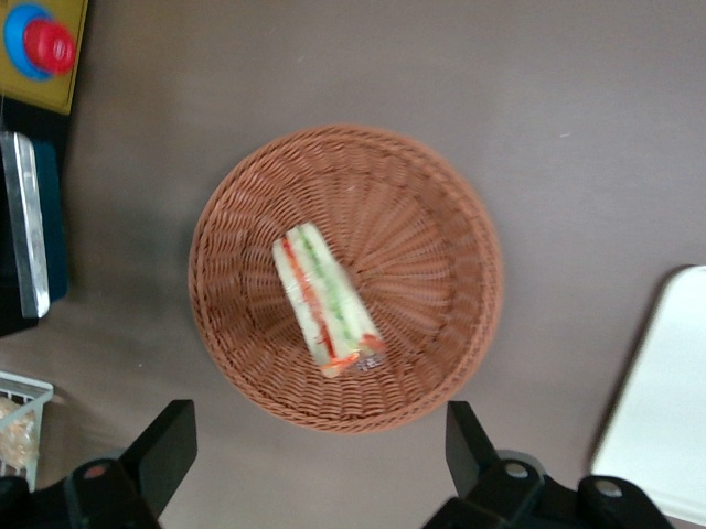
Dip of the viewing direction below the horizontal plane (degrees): 79
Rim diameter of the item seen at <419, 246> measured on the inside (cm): 27.4
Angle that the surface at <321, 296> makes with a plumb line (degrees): 48
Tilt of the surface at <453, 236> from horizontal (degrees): 60
